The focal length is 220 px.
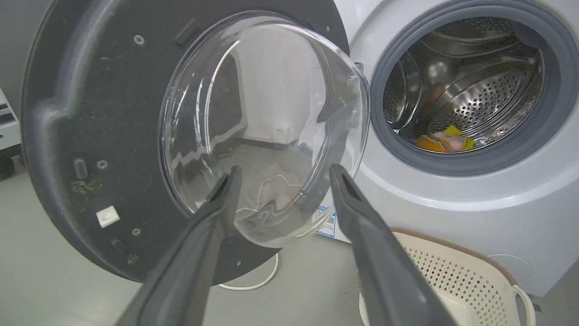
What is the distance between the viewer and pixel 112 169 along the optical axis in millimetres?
185

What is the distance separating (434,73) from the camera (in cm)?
71.2

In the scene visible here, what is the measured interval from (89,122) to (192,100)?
0.082 meters

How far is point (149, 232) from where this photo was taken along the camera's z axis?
222 mm

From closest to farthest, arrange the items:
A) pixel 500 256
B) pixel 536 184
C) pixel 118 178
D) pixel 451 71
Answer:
pixel 118 178
pixel 536 184
pixel 500 256
pixel 451 71

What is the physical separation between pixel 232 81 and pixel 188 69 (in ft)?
0.136

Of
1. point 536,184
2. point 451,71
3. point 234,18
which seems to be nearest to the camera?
point 234,18

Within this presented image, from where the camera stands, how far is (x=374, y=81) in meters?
0.460

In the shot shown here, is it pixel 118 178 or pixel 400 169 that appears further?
pixel 400 169

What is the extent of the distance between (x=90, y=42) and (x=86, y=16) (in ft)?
0.059

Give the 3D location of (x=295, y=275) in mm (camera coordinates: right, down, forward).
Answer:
(19, 343, 641)

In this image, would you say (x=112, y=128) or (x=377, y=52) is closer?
(x=112, y=128)

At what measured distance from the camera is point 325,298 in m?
0.578

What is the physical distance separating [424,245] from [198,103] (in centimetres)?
60.6

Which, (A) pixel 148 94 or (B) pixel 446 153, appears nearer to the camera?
(A) pixel 148 94

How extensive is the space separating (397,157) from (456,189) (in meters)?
0.145

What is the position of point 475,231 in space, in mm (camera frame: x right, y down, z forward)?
(429, 168, 494)

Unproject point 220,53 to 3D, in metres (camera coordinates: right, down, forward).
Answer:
(-0.067, -0.102, 0.214)

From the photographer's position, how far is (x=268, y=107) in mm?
248

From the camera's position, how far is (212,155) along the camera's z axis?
8.94 inches

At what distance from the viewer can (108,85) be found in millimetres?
169

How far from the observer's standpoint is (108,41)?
0.528ft

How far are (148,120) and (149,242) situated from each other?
0.412 ft
